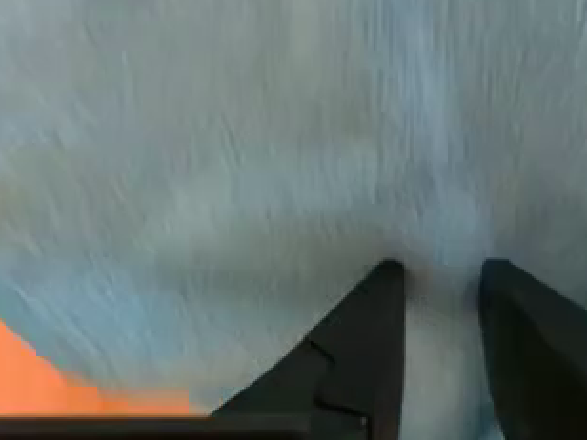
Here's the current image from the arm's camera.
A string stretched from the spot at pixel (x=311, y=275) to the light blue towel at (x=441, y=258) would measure 2.4 cm.
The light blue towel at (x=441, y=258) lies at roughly 10.8 cm from the camera.
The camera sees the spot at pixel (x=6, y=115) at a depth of 10.6 cm.
